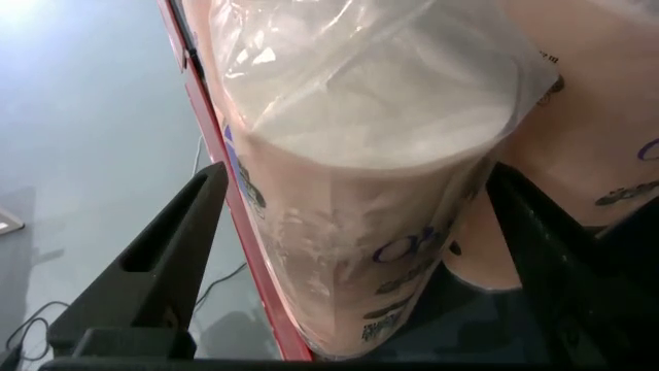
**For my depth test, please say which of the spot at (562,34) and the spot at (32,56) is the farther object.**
spot at (32,56)

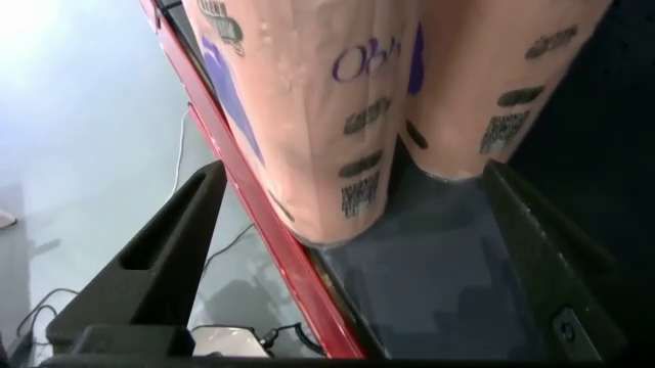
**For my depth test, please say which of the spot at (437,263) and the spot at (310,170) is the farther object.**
spot at (437,263)

